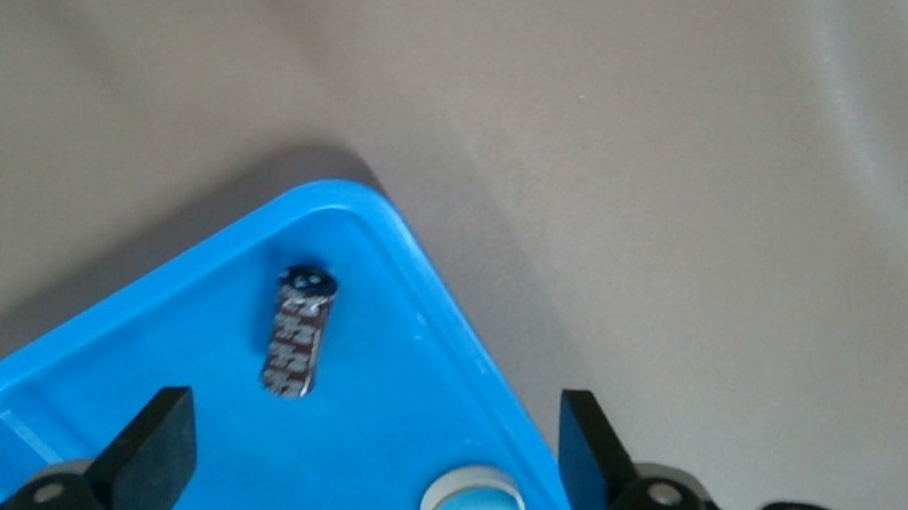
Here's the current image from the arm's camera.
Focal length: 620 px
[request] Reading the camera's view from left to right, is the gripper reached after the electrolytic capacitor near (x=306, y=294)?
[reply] yes
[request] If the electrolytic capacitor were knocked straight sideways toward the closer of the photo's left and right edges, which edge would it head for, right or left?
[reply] left
